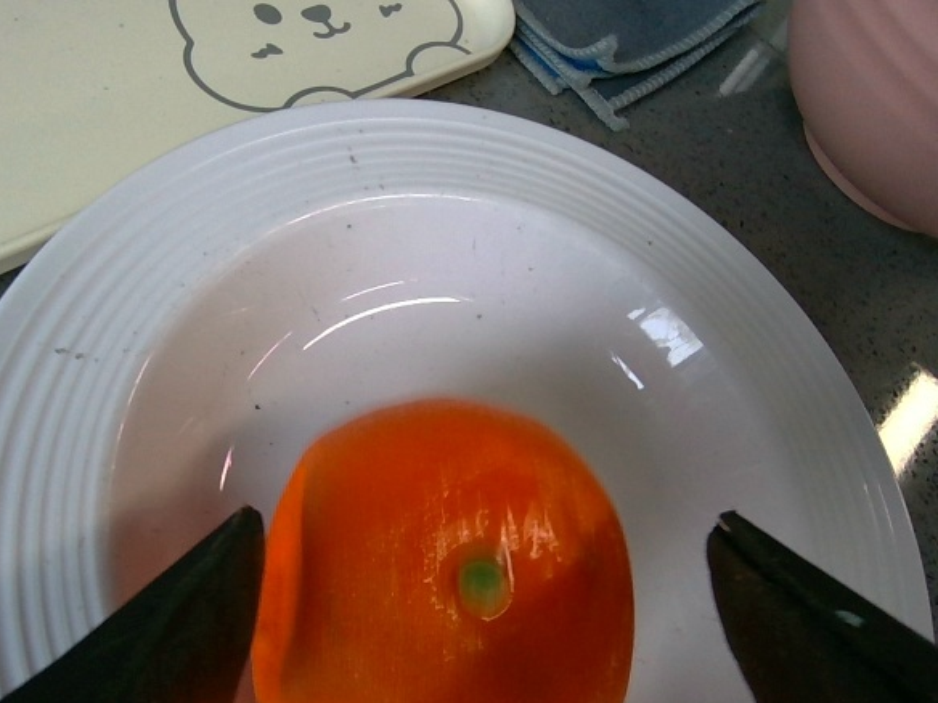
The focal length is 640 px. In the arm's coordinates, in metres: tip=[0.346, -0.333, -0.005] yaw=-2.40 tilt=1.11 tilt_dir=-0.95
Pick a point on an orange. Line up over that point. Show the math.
Orange: at (447, 618)
Going straight down, the gripper lands at: (474, 533)
Error right in the image ~ -0.004 m
Error up in the image ~ -0.013 m
Image right, in the arm's axes = (cos(yaw), sin(yaw)) = (cos(-2.40), sin(-2.40)) = (-0.737, -0.675)
Image up, in the arm's axes = (-sin(yaw), cos(yaw)) = (0.675, -0.737)
Move = error right * image right + error up * image up = -0.004 * (-0.737, -0.675) + (-0.013) * (0.675, -0.737) = (-0.006, 0.012) m
New position = tip + move = (0.346, -0.333) + (-0.006, 0.012) = (0.340, -0.321) m
Length of the move = sqrt((-0.006)**2 + 0.012**2) = 0.013 m
Lined up to begin with (within 0.02 m)? 0.013 < 0.02, so yes
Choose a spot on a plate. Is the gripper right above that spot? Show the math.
Plate: at (322, 264)
Going straight down, the gripper lands at: (474, 533)
Error right in the image ~ -0.028 m
Error up in the image ~ 0.081 m
Image right, in the arm's axes = (cos(yaw), sin(yaw)) = (cos(-2.40), sin(-2.40)) = (-0.737, -0.675)
Image up, in the arm's axes = (-sin(yaw), cos(yaw)) = (0.675, -0.737)
Move = error right * image right + error up * image up = -0.028 * (-0.737, -0.675) + 0.081 * (0.675, -0.737) = (0.075, -0.041) m
New position = tip + move = (0.346, -0.333) + (0.075, -0.041) = (0.421, -0.374) m
Length of the move = sqrt(0.075**2 + (-0.041)**2) = 0.085 m
Lined up (within 0.02 m)? 0.085 >= 0.02, so no
